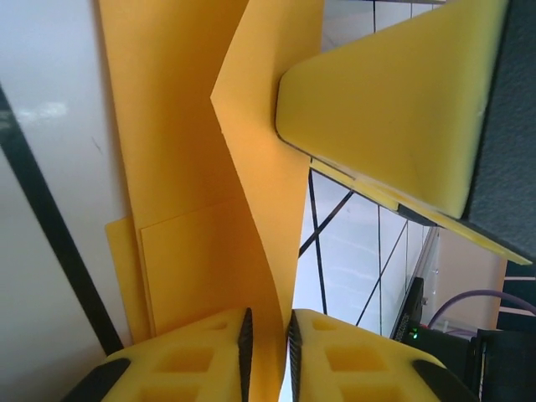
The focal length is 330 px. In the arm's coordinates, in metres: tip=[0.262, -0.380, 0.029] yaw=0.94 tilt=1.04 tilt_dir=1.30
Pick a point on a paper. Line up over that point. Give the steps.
Paper: pixel (251, 167)
Spot straight below the gripper: (271, 323)
Gap right in the image ~ -0.018 m
Gap up in the image ~ 0.045 m
Image right, in the arm's axes = (cos(yaw), sin(yaw)) = (cos(0.94), sin(0.94)) = (0.590, 0.808)
Image up, in the arm's axes = (-sin(yaw), cos(yaw)) = (-0.808, 0.590)
Move = gap right * image right + gap up * image up = -0.018 * (0.590, 0.808) + 0.045 * (-0.808, 0.590) = (-0.047, 0.012) m
New position = tip + move = (0.262, -0.380) + (-0.047, 0.012) = (0.215, -0.368) m
Length of the move = sqrt((-0.047)**2 + 0.012**2) = 0.049 m
Lined up already (within 0.02 m)? 0.049 >= 0.02, so no
